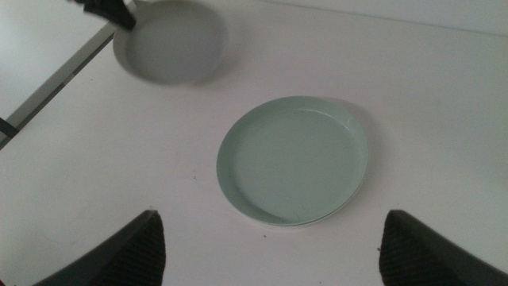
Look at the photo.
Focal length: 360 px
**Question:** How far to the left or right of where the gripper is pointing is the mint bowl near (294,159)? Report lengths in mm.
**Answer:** right 42

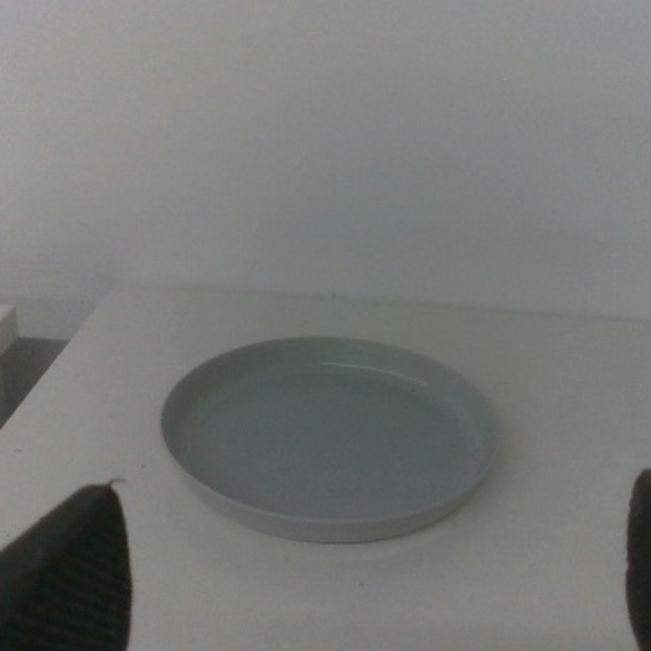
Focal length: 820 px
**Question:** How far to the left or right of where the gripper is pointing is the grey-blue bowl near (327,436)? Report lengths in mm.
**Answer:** left 17

